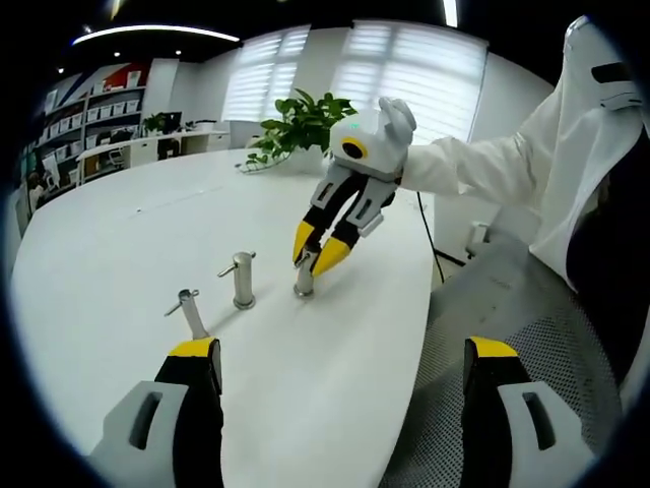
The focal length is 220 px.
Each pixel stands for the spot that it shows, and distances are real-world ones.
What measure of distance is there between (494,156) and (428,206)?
27.67 inches

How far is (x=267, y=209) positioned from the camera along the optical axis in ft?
1.512

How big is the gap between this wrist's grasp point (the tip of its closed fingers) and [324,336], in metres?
0.114

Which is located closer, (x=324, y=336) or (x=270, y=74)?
(x=324, y=336)

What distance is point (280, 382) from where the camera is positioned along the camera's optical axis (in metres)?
0.161

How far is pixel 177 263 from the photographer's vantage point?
9.63 inches

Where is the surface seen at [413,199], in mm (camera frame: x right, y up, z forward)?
(345, 221, 927)

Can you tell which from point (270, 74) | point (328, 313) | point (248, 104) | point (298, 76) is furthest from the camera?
point (248, 104)

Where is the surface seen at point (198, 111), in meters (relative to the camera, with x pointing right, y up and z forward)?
(-3.193, 3.116, 3.383)

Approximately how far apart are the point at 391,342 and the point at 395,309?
60 mm

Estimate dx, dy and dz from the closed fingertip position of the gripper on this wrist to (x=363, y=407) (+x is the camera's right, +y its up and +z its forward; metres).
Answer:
(0.019, -0.086, 0.041)

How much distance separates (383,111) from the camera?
17.6cm

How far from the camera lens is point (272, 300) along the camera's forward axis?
0.246 meters

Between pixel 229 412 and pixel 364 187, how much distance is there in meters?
0.264

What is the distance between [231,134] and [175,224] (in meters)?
1.410

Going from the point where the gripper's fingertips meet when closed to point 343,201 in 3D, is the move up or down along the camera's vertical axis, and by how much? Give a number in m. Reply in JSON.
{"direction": "up", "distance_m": 0.113}

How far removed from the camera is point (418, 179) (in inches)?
9.86

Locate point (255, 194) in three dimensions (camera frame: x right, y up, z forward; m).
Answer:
(-0.219, 0.141, 0.526)

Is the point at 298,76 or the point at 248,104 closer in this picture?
the point at 298,76

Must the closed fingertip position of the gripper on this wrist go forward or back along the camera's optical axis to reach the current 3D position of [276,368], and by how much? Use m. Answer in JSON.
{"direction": "forward", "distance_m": 0.057}

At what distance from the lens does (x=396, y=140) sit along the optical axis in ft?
0.608

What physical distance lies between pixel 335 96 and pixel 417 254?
2.575 m

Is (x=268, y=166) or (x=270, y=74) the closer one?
(x=268, y=166)

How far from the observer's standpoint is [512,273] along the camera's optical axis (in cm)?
21.6

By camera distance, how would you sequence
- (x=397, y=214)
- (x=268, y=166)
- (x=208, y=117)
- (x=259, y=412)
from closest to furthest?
(x=259, y=412) < (x=397, y=214) < (x=268, y=166) < (x=208, y=117)

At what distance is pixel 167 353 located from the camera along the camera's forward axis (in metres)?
0.140

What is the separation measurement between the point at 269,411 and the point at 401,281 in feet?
0.915
